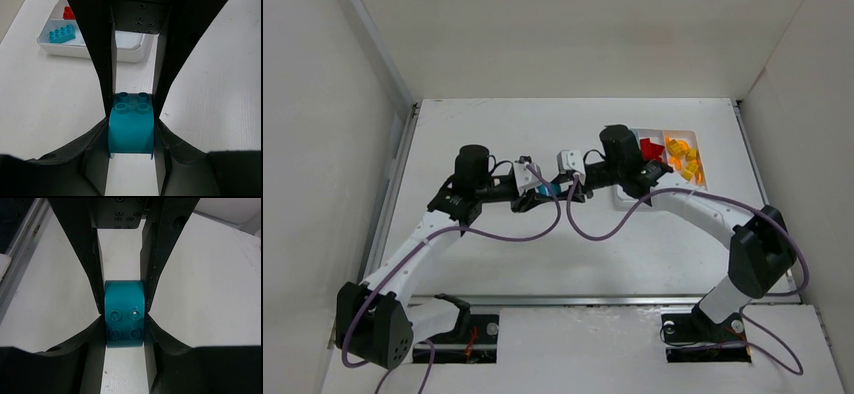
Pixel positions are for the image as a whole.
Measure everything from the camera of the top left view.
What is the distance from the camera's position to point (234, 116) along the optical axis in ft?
1.061

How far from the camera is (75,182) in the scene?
0.217 feet

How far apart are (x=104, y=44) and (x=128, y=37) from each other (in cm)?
35.2

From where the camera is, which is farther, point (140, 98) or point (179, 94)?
point (179, 94)

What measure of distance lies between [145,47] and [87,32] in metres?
0.322

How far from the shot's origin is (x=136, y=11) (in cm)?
12.3

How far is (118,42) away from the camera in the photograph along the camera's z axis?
0.440 meters

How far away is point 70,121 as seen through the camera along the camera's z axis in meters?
0.396

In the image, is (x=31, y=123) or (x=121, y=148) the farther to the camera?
(x=31, y=123)

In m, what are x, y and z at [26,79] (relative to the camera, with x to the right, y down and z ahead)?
(-0.265, -0.046, 0.472)

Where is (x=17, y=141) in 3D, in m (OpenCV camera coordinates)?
(-0.248, 0.095, 0.407)

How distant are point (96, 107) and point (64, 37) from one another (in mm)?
211

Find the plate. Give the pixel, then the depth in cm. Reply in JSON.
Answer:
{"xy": [128, 41], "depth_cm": 43.6}

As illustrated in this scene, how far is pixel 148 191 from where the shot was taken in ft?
1.009

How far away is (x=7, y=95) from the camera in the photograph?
0.465 metres

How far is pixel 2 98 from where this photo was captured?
18.30 inches

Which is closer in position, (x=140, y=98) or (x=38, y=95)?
(x=140, y=98)

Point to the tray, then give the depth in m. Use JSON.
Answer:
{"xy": [71, 49], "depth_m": 0.434}

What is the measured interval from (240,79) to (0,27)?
0.649 m
